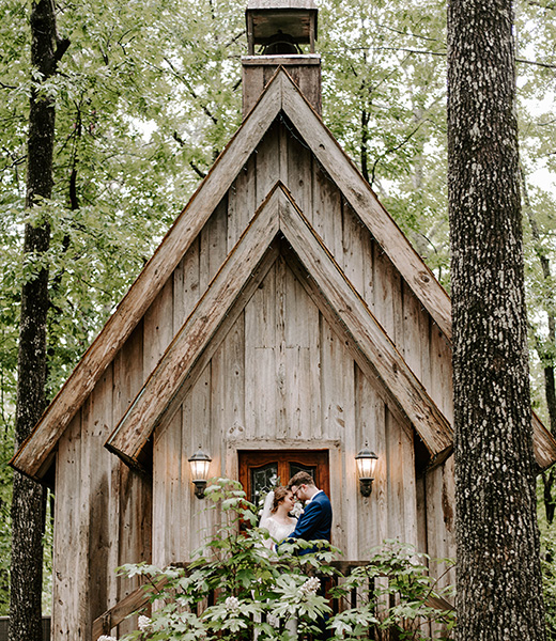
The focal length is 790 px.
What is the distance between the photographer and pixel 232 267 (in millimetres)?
8039

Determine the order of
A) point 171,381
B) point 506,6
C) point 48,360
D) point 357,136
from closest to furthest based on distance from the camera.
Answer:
point 506,6
point 171,381
point 48,360
point 357,136

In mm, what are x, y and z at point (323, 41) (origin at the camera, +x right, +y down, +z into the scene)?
(997, -6137, 17406)

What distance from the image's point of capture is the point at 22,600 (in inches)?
430

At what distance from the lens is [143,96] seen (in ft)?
44.6

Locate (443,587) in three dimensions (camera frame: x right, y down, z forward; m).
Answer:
(1.73, 2.80, 8.31)

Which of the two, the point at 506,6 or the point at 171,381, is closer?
the point at 506,6

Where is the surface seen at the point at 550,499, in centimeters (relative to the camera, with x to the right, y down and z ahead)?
(685, 451, 1995)

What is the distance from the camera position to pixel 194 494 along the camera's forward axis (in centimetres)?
825

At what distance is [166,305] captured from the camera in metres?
9.18

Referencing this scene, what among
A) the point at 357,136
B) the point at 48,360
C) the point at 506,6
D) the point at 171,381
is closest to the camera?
the point at 506,6

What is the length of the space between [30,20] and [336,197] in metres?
6.83

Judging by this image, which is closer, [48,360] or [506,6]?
[506,6]

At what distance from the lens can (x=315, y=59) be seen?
33.5ft

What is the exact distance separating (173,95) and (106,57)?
4.73 m

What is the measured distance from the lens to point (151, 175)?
52.2 feet

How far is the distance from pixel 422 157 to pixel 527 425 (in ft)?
59.1

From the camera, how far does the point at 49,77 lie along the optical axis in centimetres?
1191

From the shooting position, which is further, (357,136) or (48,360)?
(357,136)

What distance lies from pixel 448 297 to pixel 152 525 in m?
3.90

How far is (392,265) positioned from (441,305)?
3.17 feet

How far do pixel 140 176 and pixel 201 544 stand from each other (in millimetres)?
9857

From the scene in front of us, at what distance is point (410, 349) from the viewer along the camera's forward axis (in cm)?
890
